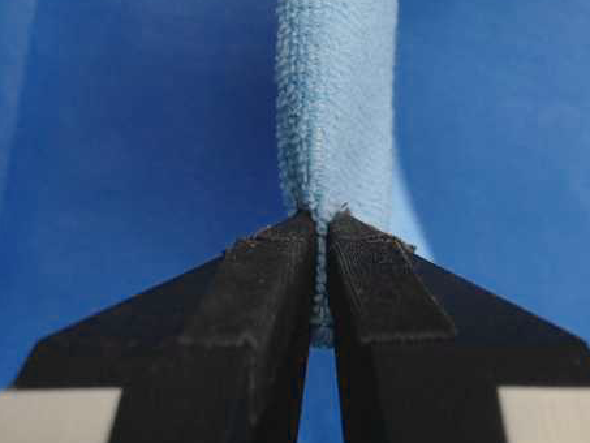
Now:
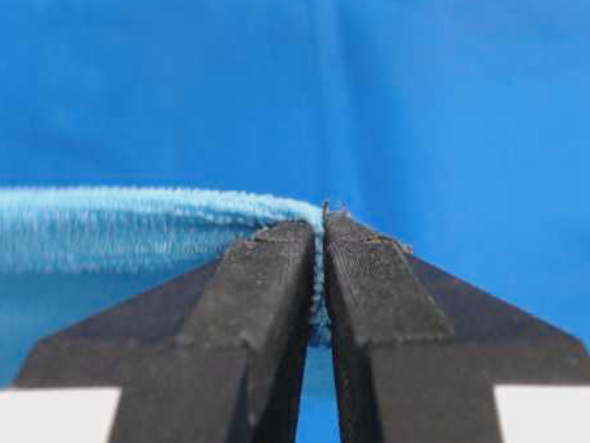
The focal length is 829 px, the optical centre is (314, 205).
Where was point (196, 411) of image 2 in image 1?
on the gripper
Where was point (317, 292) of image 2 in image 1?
moved
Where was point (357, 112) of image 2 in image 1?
out of view
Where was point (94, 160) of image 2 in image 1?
out of view
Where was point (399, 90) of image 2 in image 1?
out of view
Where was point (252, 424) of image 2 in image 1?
on the gripper
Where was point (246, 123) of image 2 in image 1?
out of view
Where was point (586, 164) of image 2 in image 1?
out of view
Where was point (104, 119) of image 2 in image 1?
out of view
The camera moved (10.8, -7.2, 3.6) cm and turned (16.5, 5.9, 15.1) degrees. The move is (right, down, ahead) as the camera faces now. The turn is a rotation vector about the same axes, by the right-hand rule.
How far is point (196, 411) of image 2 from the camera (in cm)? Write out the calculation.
Match in image 1: it moves with the camera, so can't triangulate
Estimated depth ≈ 8.2 cm
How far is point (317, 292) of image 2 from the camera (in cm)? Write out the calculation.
Match in image 1: it moved, so can't triangulate
Estimated depth ≈ 14.8 cm
